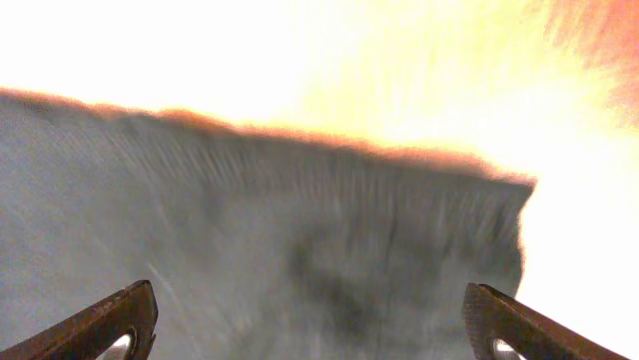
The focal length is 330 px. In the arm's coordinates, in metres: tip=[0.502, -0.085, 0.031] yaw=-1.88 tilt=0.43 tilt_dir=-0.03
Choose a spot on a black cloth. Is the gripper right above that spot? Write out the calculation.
Black cloth: at (310, 248)
Where the gripper would land: (328, 262)
Error right in the picture ~ -0.008 m
Error up in the picture ~ 0.006 m
Picture right, in the arm's axes = (cos(yaw), sin(yaw)) = (cos(-1.88), sin(-1.88)) = (-0.304, -0.953)
Picture up, in the arm's axes = (-sin(yaw), cos(yaw)) = (0.953, -0.304)
Move = error right * picture right + error up * picture up = -0.008 * (-0.304, -0.953) + 0.006 * (0.953, -0.304) = (0.008, 0.006) m
Goal = tip + move = (0.502, -0.085) + (0.008, 0.006) = (0.510, -0.079) m
Distance to move = sqrt(0.008**2 + 0.006**2) = 0.010 m
Lined up (within 0.02 m)? 0.010 < 0.02, so yes
